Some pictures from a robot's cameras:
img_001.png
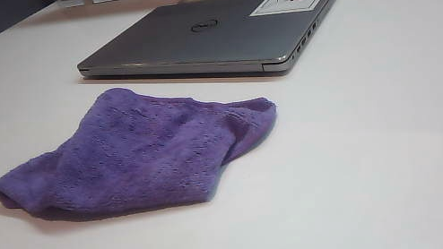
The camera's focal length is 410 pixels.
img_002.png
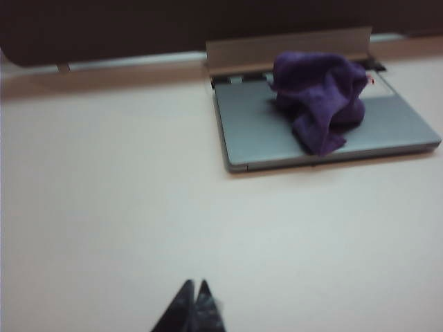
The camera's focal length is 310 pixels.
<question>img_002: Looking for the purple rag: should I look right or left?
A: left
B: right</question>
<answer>B</answer>
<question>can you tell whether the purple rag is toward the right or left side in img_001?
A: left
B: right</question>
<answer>A</answer>
